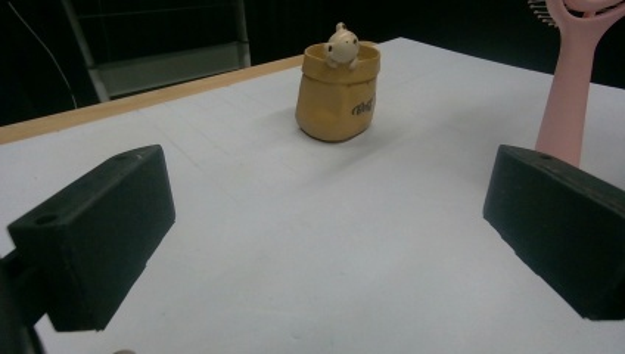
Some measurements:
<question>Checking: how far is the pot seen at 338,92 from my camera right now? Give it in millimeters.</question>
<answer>Approximately 291 mm</answer>
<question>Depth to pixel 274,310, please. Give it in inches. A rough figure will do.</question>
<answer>Approximately 7 in</answer>
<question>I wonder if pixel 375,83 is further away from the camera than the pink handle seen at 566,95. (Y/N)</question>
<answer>Y</answer>
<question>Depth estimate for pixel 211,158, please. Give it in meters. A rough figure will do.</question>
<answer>Approximately 0.29 m</answer>
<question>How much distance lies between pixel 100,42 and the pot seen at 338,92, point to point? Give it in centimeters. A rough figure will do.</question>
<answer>Approximately 160 cm</answer>
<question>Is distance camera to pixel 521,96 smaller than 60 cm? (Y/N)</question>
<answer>Y</answer>
